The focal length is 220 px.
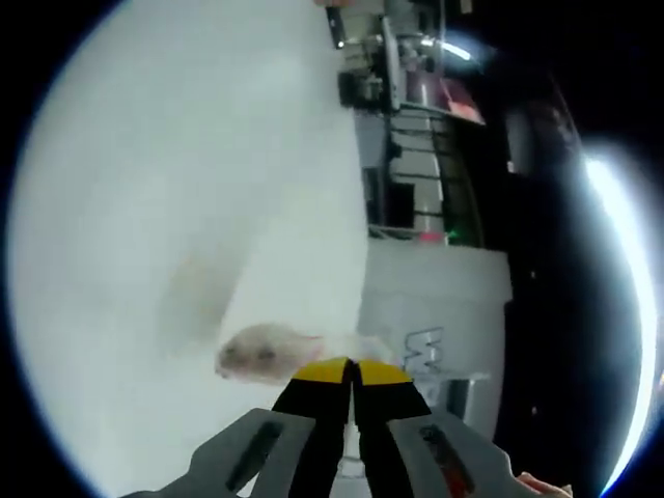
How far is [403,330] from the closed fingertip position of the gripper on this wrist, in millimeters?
2630

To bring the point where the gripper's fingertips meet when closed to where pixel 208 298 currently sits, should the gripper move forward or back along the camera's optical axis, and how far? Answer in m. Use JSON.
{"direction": "forward", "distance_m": 0.022}

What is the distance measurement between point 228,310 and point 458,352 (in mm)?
2847

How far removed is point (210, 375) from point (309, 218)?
26.8cm

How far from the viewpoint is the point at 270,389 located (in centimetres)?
24.7

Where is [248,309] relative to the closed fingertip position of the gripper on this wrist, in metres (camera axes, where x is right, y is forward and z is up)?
(-0.110, 0.078, 0.003)

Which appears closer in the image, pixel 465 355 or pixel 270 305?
pixel 270 305

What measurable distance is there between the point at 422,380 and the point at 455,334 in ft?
2.86

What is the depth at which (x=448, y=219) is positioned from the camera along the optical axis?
11.348 feet

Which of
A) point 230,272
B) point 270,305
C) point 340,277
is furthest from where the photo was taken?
point 340,277

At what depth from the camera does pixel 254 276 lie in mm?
214

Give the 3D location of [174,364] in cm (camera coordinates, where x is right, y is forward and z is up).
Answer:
(-12.2, 10.9, -7.6)

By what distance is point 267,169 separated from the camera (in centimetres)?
21.3

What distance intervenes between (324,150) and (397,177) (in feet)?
12.48

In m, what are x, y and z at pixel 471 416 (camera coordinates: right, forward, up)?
(1.607, 1.909, -2.010)

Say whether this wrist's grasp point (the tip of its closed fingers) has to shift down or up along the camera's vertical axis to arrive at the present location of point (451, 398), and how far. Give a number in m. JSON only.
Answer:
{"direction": "down", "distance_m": 1.553}

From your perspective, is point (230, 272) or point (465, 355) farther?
point (465, 355)

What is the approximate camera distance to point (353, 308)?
87.6 cm

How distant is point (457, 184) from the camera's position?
3.68m

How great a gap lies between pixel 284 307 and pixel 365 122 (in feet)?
8.12

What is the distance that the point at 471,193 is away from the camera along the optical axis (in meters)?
3.60

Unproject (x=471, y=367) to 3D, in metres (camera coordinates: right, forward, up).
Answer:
(1.592, 2.194, -1.377)

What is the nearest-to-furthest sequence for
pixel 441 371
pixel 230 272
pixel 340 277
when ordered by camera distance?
pixel 230 272 → pixel 340 277 → pixel 441 371

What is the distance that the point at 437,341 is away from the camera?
2408mm

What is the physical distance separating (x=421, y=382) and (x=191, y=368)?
2238 millimetres

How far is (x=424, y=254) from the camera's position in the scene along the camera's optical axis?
2.73 m

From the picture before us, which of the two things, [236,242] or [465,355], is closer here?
[236,242]
